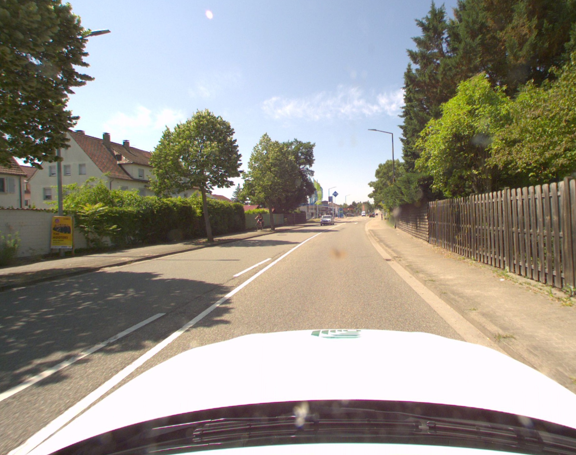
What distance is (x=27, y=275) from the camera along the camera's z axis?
8.45 meters

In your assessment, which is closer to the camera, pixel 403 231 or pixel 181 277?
pixel 181 277

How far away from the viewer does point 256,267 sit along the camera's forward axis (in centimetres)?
895

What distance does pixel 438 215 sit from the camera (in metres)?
11.6

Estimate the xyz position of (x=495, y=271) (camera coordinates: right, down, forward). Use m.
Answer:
(4.59, 0.98, 6.23)

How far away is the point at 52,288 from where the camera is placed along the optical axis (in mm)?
7219

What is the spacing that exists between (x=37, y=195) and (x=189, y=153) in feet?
118

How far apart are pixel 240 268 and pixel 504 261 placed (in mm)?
6696

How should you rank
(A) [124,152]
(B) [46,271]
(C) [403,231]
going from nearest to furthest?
(B) [46,271] → (C) [403,231] → (A) [124,152]

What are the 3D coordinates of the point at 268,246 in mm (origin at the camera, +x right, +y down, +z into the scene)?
(-816, 867, 15132)

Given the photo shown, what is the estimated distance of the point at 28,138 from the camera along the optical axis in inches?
340

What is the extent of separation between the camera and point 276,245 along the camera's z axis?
605 inches

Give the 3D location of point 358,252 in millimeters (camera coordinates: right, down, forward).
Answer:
(2820, 965, 11820)

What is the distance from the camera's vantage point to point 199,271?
8.74 meters

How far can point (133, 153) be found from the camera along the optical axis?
160ft

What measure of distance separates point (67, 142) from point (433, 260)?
11.0 metres

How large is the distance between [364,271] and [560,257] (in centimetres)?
413

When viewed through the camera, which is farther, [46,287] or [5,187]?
[5,187]

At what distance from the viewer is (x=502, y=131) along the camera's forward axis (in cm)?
670

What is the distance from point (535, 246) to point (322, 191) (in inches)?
2811

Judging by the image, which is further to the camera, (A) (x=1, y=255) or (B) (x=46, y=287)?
(A) (x=1, y=255)

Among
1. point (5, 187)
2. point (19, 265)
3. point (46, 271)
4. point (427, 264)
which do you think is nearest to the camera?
point (427, 264)

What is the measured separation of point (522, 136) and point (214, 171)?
14.4 meters
